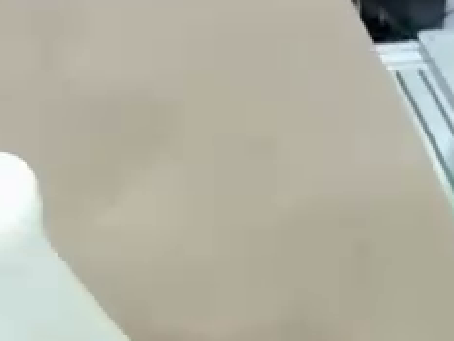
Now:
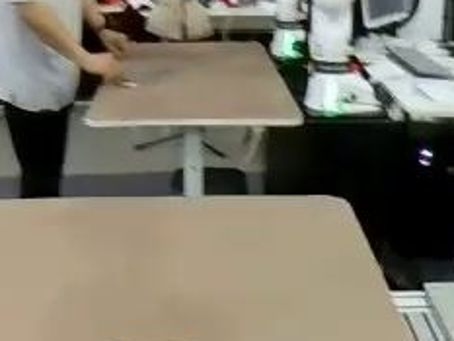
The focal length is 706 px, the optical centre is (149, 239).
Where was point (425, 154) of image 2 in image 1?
out of view
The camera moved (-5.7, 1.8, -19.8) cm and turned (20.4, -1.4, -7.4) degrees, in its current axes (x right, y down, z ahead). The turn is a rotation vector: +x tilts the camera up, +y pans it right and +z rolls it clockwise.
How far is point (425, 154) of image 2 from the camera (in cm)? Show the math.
Same point in image 1: out of view, so can't triangulate
Depth ≈ 256.6 cm
